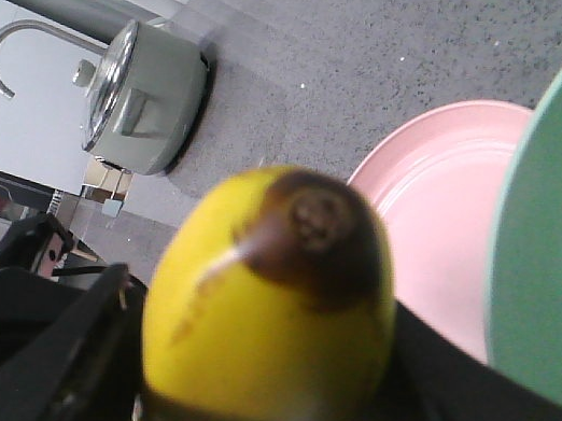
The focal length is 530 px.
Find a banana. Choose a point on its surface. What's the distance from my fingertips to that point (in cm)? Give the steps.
Where the fingertips would meet: pixel (235, 300), depth ≈ 11.7 cm
Banana: pixel (269, 312), depth ≈ 6.3 cm
Forward = object depth − fingertip depth = 6.3 − 11.7 = -5.4 cm
Right of the fingertips ≈ 0.3 cm
Down from the fingertips ≈ -1.3 cm
Total distance = √(forward² + right² + down²) = √((-5.4)² + 0.3² + (-1.3)²) = 5.6 cm
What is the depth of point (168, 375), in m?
0.070
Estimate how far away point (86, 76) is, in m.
0.886
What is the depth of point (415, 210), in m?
0.333
